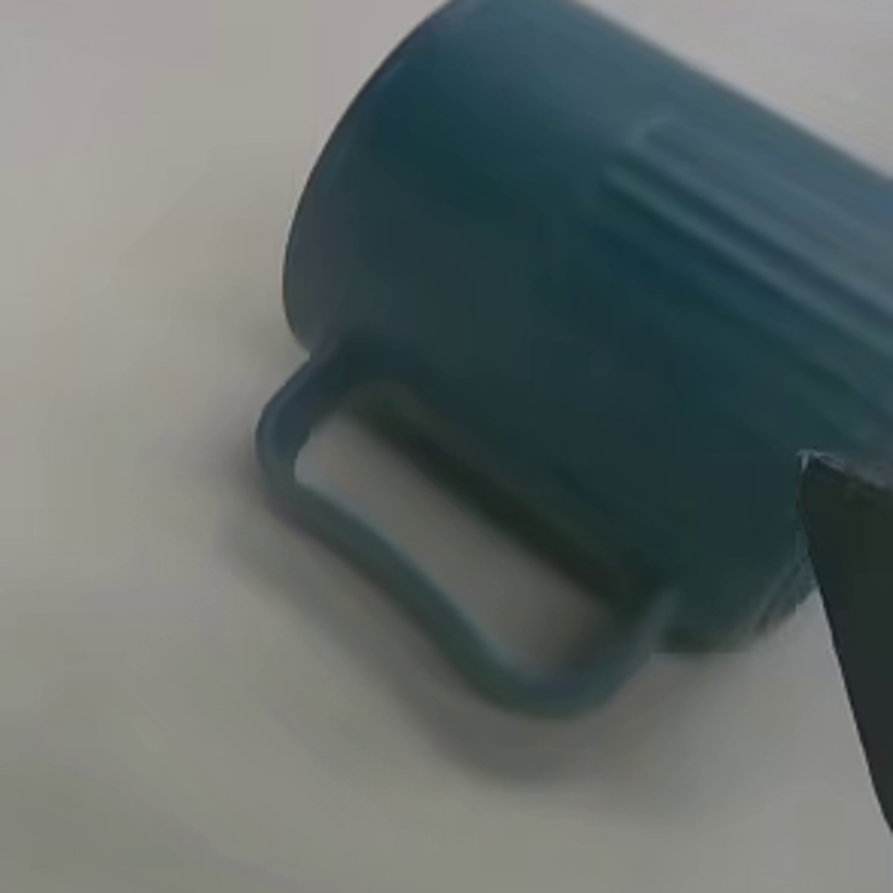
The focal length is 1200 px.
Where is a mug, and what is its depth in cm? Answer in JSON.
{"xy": [602, 287], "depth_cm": 17.3}
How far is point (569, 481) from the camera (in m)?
0.18
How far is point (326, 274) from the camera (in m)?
0.20
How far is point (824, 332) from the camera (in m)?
0.16
